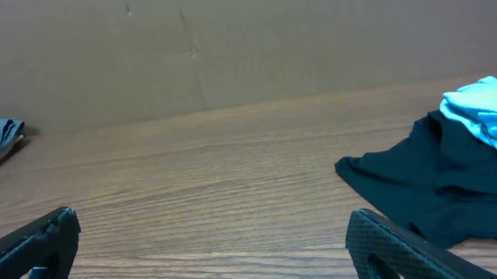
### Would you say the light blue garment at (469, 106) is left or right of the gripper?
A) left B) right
B

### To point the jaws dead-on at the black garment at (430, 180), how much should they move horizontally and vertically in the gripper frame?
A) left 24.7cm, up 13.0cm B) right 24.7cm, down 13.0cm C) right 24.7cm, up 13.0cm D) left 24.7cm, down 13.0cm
B

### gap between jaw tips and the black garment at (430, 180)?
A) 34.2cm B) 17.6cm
A

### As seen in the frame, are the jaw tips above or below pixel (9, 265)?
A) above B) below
A

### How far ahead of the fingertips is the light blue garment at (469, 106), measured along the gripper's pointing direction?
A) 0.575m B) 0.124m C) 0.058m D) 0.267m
D

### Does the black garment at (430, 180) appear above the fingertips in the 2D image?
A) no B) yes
B

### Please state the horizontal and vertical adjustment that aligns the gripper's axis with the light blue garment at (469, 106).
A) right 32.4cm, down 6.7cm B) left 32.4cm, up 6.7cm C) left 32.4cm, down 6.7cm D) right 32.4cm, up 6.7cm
A

